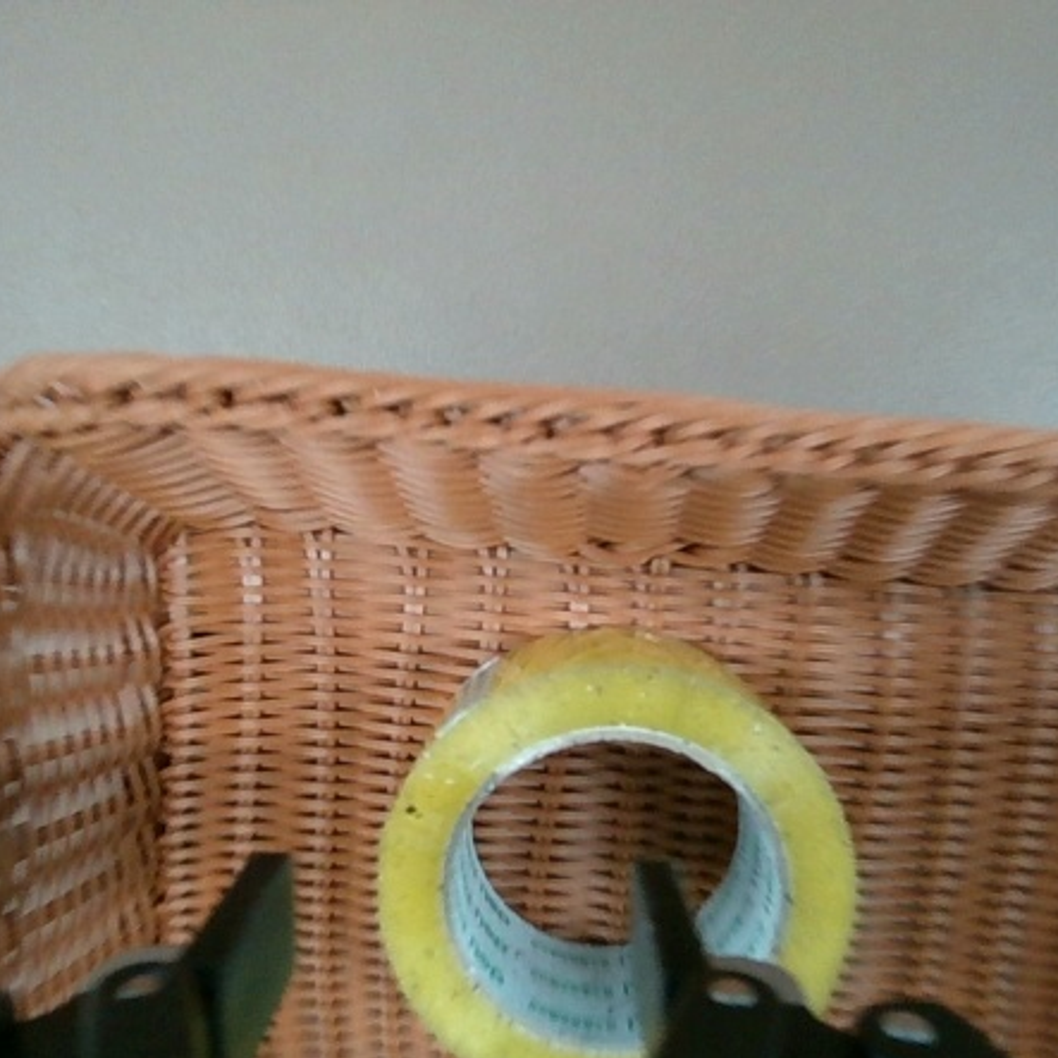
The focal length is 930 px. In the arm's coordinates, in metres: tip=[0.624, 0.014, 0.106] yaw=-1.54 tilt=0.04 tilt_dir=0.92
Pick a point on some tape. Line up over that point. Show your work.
Tape: at (581, 698)
Spot straight below the gripper: (485, 819)
Gap right in the image ≈ 0.024 m
Gap up in the image ≈ 0.032 m
Image right, in the arm's axes = (cos(yaw), sin(yaw)) = (cos(-1.54), sin(-1.54)) = (0.031, -1.000)
Image up, in the arm's axes = (-sin(yaw), cos(yaw)) = (1.000, 0.031)
Move = gap right * image right + gap up * image up = 0.024 * (0.031, -1.000) + 0.032 * (1.000, 0.031) = (0.033, -0.023) m
Target = tip + move = (0.624, 0.014) + (0.033, -0.023) = (0.657, -0.009) m
Length of the move = sqrt(0.033^2 + (-0.023)^2) = 0.040 m
Lined up to begin with (within 0.02 m)? 0.040 >= 0.02, so no
